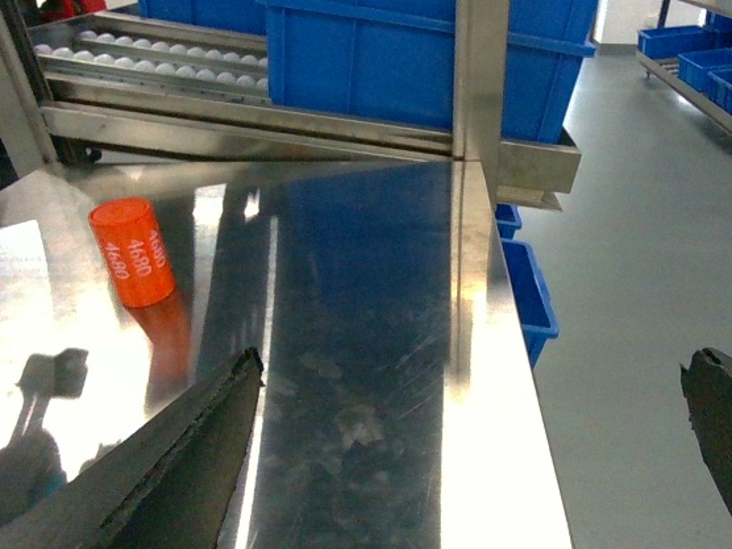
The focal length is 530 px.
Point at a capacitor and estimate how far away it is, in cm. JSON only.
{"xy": [133, 253], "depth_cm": 42.1}
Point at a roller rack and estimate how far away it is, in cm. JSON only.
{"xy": [190, 49], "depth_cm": 110.3}
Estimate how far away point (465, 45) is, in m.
0.658
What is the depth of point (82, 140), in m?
0.767
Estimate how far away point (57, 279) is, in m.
0.484
